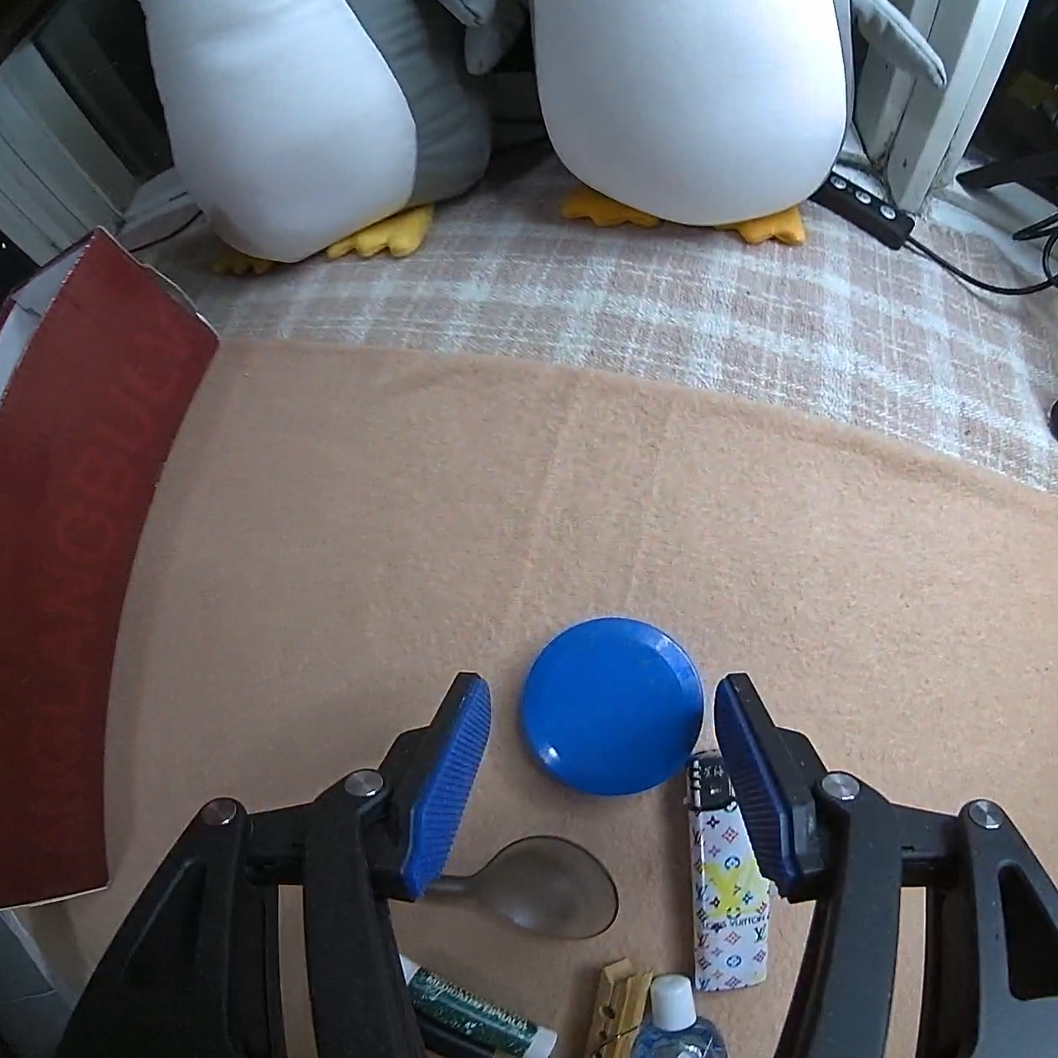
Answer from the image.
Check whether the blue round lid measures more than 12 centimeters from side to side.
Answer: No.
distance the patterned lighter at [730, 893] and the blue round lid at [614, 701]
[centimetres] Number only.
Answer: 6.7
